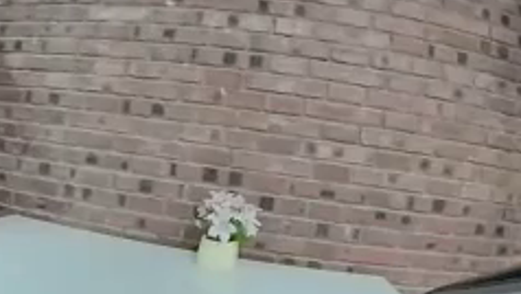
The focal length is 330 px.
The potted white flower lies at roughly 78.6 centimetres from the camera.
